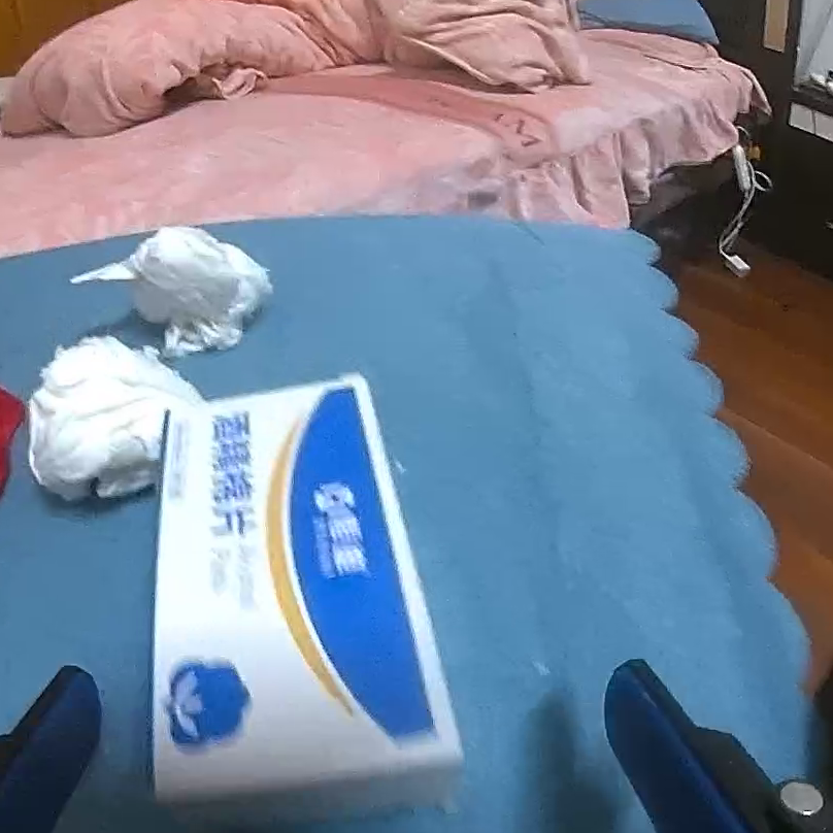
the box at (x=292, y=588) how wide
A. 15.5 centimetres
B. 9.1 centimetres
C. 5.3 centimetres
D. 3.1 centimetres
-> C. 5.3 centimetres
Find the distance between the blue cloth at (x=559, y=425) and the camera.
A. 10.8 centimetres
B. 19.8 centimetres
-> B. 19.8 centimetres
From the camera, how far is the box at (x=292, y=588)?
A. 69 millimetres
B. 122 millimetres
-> B. 122 millimetres
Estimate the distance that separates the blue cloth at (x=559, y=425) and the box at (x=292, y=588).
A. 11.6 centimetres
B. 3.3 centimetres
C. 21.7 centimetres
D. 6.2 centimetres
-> A. 11.6 centimetres
